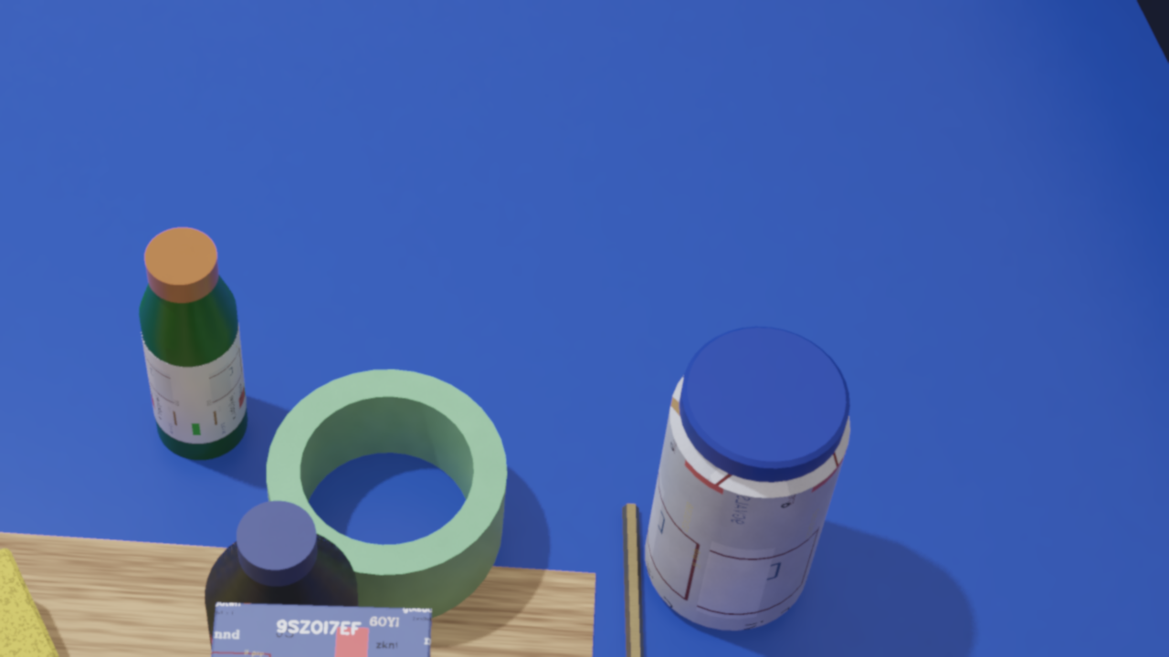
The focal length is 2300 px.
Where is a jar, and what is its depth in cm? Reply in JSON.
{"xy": [746, 476], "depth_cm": 91.9}
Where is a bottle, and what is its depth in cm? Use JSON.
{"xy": [192, 347], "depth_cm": 98.3}
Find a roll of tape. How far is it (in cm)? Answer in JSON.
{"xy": [415, 432], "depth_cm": 104.8}
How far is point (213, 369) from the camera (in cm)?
100.1
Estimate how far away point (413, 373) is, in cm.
103.4
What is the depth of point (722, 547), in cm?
96.1
